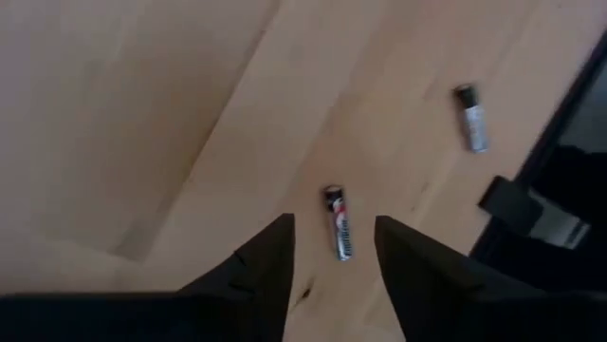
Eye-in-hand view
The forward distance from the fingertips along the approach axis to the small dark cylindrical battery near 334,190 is 6.3 cm.
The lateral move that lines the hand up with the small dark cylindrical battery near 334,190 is 0.6 cm to the right.
